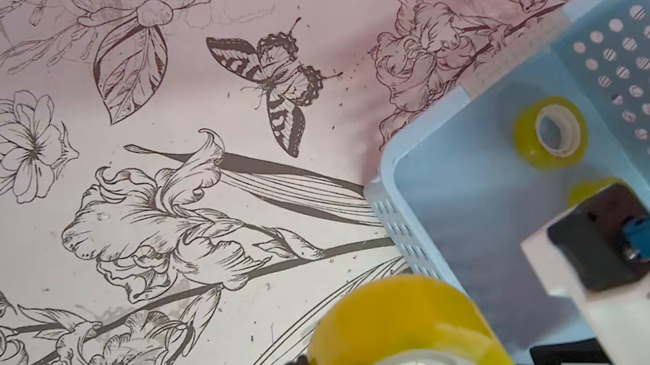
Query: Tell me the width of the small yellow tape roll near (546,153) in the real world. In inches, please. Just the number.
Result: 2.2
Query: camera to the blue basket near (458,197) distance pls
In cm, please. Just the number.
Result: 29.1
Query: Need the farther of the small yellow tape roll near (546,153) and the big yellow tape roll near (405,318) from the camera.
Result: small yellow tape roll
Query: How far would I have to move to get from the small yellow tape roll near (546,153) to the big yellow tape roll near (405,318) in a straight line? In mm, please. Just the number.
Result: 257
